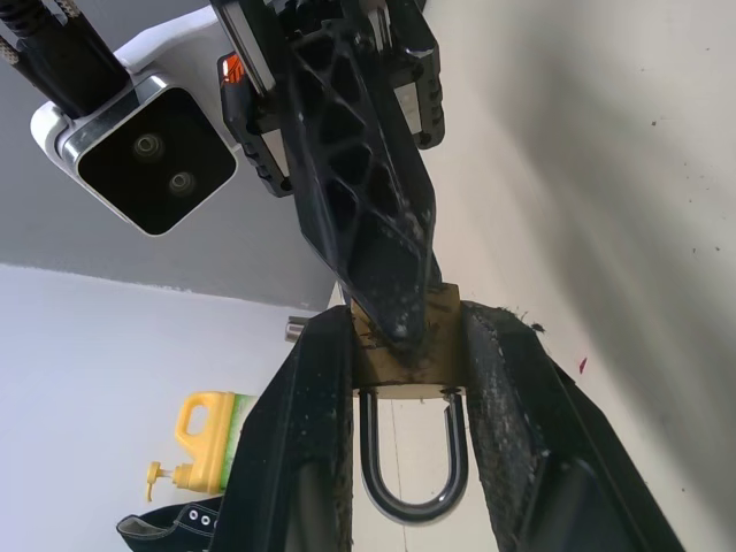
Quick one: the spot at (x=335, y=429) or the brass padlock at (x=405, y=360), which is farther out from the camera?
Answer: The brass padlock at (x=405, y=360)
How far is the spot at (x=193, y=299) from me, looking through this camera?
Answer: ~0.894 m
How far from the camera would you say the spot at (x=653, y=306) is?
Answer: ~0.143 m
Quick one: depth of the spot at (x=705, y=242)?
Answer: ~0.129 m
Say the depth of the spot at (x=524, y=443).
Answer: ~0.061 m
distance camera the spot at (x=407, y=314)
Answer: ~0.084 m
